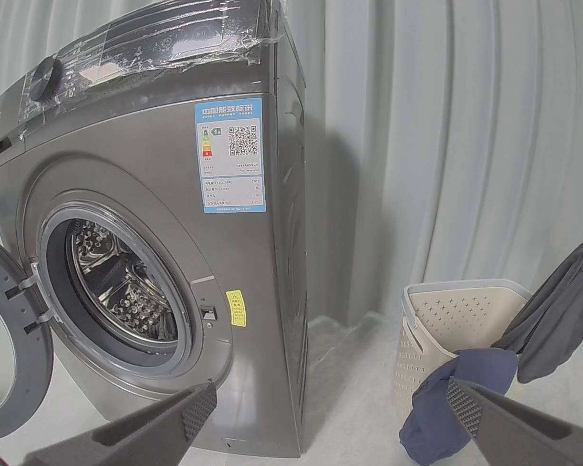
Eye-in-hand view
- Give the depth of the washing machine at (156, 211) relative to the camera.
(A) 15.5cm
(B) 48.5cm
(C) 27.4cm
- C
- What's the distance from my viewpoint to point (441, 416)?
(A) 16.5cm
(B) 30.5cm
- B
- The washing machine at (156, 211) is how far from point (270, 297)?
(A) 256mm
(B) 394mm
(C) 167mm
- C
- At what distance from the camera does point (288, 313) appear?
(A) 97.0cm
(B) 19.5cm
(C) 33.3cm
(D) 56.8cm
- C
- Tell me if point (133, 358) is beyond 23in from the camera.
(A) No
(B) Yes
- A
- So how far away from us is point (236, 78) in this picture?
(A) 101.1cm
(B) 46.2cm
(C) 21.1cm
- C
